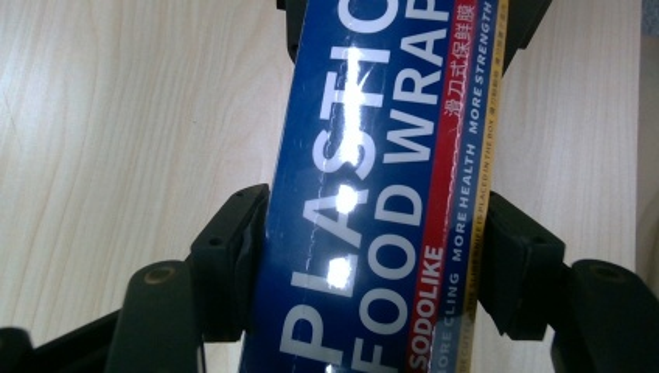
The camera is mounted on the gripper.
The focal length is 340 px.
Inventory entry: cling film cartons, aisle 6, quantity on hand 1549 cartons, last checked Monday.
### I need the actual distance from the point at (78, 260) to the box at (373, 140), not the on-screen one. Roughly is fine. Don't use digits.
Twenty-three centimetres

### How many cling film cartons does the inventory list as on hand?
1549 cartons

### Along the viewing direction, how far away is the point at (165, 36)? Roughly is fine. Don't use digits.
Twenty-three centimetres

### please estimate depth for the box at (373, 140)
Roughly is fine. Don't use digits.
Seven centimetres

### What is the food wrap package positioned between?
Your black gripper fingers

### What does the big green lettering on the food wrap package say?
The big lettering is white, not green, and it reads PLASTIC FOOD WRAP.

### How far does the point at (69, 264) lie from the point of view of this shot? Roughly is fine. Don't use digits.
Twenty-one centimetres

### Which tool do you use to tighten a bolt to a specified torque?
A torque wrench

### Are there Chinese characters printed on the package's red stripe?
Yes, there are.

